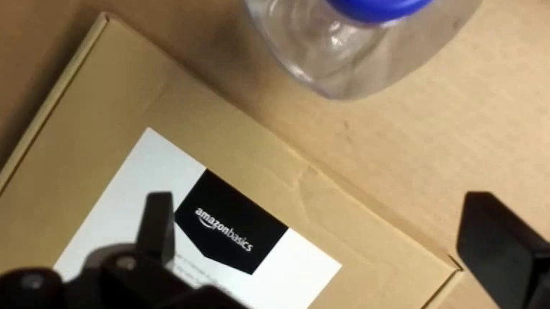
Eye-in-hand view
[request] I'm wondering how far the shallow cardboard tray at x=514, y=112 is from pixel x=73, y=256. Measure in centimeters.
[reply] Around 25.3 cm.
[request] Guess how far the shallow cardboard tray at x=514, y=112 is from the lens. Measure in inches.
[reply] 11.7 in or so.
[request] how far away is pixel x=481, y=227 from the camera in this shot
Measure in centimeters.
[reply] 15.5 cm from the camera.
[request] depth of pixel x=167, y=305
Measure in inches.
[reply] The camera is 3.6 in from pixel x=167, y=305.
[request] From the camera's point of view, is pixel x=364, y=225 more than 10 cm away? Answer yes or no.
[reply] yes
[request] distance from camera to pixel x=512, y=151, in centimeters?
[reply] About 30.0 cm from the camera.
